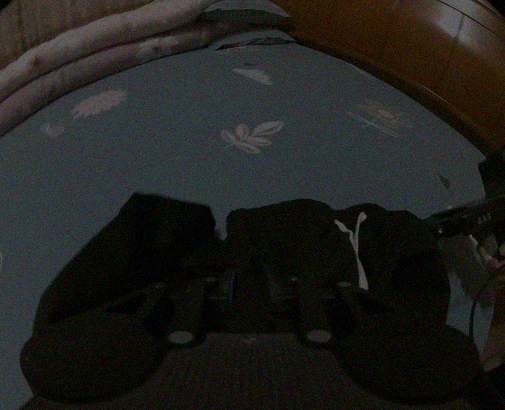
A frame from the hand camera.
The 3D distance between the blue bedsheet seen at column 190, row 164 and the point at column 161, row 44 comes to 0.64 meters.
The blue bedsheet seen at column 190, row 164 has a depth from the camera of 0.31 meters.
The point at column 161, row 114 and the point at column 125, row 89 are 0.21 meters apart.
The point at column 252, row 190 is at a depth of 0.29 meters.
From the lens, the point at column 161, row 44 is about 0.62 meters away.
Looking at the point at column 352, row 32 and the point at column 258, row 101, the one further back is the point at column 352, row 32.
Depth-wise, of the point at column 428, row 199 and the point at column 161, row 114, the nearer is the point at column 428, row 199.
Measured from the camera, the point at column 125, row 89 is 0.47 meters away.
